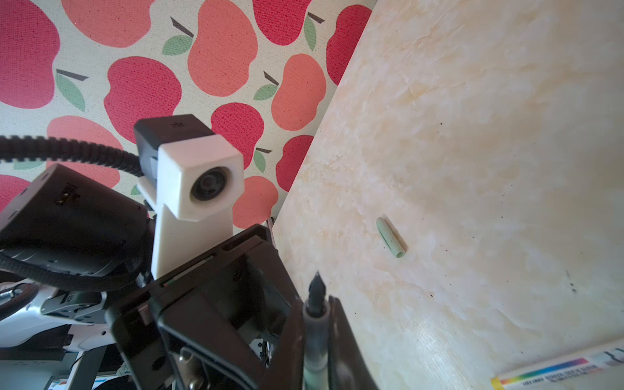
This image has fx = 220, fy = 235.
> Does the slim pale sage-green plastic pen @ column 315, row 332 fail to be farther from the camera than the matching short light-green plastic cap @ column 390, row 236?
A: no
B: yes
B
> Suppose the lens is sharp at the distance of the matching short light-green plastic cap @ column 390, row 236. Is the slim pale sage-green plastic pen @ column 315, row 332 blurry from being in front of the focus or behind the focus?
A: behind the focus
B: in front of the focus
B
